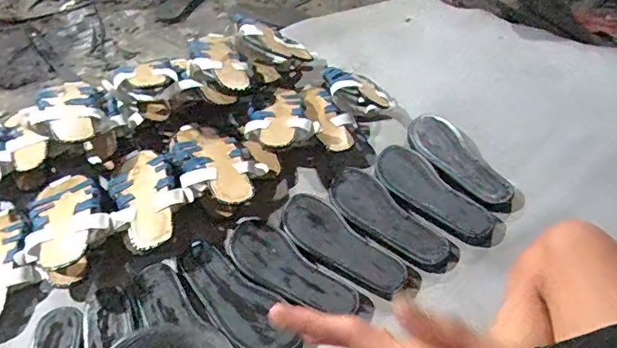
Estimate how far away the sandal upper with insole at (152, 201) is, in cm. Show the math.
Edge pixels: (119, 169), (172, 235)
True span ~ 14.3 cm
Span in pixels = sqrt((172 - 119)**2 + (235 - 169)**2) = 85 px
Focal length ~ 470 px
Depth = focal length * true span / span in pixels = 470 * 14.3 / 85 = 79.1 cm
